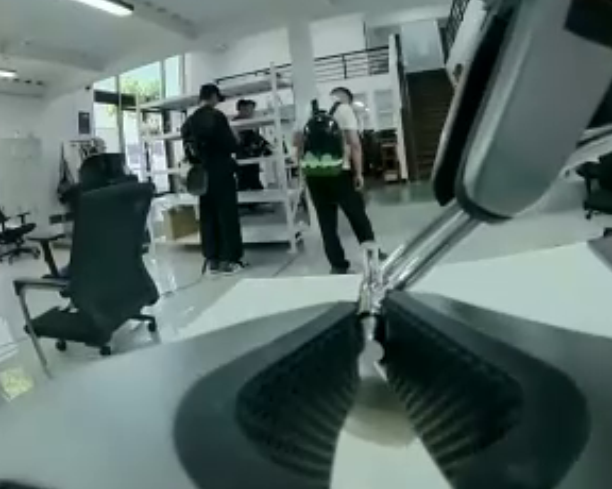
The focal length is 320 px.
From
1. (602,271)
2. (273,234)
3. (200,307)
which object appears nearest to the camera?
(602,271)

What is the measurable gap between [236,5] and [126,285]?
3.233m

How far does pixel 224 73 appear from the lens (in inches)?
196.36

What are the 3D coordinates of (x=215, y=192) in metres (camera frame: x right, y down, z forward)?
(-0.799, -0.430, 2.845)

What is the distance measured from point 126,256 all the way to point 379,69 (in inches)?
184.29

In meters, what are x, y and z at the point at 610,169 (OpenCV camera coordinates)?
(2.335, -0.416, 1.773)

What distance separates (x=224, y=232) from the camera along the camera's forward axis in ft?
9.738

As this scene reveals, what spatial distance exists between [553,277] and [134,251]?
1.560 m

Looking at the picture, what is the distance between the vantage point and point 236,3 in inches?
116.15

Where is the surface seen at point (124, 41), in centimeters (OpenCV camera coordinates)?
(-242.2, -232.4, 335.1)

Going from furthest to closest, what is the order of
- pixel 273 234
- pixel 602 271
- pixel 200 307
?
1. pixel 273 234
2. pixel 200 307
3. pixel 602 271

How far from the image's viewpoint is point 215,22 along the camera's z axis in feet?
10.899

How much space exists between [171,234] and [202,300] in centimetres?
157.2

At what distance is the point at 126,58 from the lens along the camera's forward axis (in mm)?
3845

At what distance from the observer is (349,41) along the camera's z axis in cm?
450.6

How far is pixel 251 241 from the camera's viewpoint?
349.9 centimetres

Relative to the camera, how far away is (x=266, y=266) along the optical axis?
3106 mm

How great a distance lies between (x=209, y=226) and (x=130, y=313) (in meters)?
1.621

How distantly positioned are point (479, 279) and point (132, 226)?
138.1 cm

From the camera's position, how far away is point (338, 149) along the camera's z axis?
6.858ft

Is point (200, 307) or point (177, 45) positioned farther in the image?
point (177, 45)
